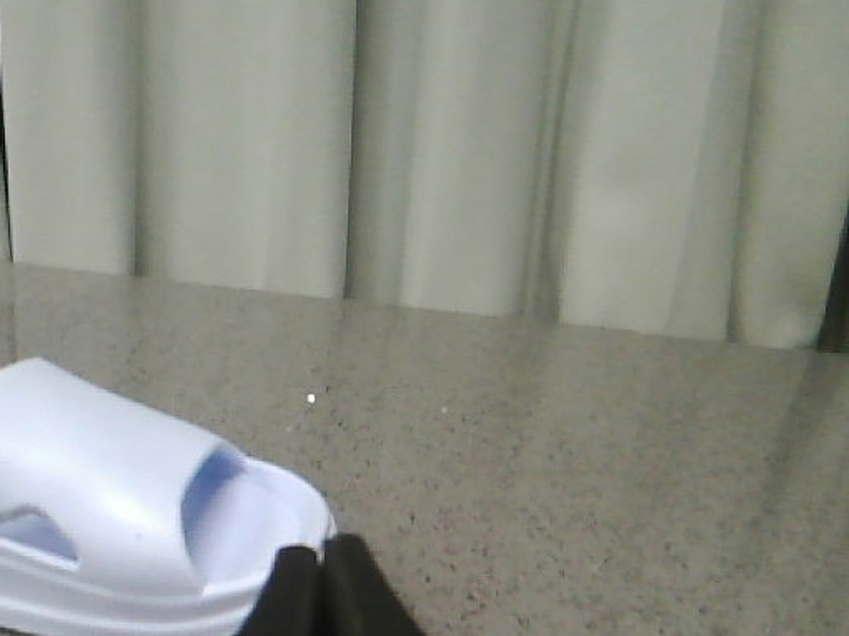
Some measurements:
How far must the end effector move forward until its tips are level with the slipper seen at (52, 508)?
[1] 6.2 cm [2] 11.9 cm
2
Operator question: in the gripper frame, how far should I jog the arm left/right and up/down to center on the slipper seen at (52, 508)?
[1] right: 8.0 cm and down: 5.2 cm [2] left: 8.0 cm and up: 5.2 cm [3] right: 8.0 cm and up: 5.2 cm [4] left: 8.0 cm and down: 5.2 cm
4
